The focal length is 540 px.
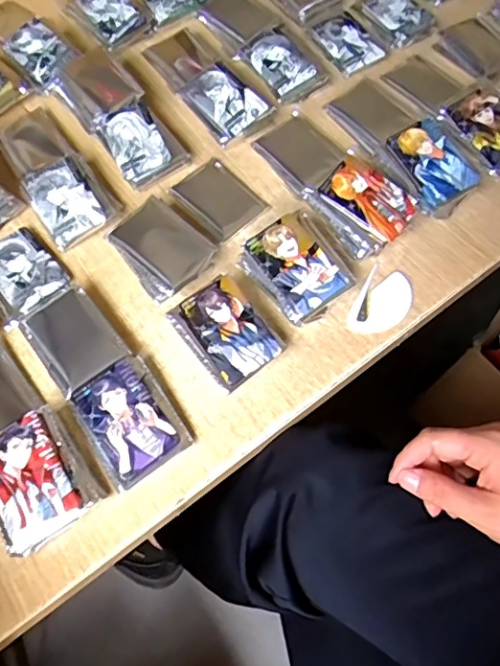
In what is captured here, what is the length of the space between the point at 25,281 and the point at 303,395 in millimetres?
275

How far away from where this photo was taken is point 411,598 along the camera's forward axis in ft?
1.320

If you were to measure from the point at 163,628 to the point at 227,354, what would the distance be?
77.5cm

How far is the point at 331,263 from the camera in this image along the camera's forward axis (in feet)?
1.516

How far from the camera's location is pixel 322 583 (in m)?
0.434

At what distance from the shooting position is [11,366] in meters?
0.471

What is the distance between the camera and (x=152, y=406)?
43.1cm

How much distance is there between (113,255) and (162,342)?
0.351 ft

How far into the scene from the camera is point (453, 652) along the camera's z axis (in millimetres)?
406

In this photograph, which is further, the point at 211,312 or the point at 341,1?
the point at 341,1

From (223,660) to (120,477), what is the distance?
29.26 inches

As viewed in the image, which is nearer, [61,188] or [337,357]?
[337,357]

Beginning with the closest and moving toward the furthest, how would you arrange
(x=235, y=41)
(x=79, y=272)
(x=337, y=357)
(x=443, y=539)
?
(x=443, y=539) → (x=337, y=357) → (x=79, y=272) → (x=235, y=41)

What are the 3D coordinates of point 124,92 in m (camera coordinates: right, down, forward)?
(-0.136, -0.261, 0.578)

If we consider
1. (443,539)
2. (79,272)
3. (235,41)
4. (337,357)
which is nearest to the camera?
(443,539)

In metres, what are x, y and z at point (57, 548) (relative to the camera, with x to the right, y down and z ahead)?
(-0.143, 0.160, 0.410)

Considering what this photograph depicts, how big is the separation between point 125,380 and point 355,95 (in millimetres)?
407

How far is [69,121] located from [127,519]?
0.430 metres

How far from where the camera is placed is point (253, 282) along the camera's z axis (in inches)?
19.44

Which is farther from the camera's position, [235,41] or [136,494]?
[235,41]

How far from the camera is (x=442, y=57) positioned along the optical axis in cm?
63.2

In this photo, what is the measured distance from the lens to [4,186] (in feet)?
1.824

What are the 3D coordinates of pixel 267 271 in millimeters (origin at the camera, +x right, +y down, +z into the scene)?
(16, -53, 463)
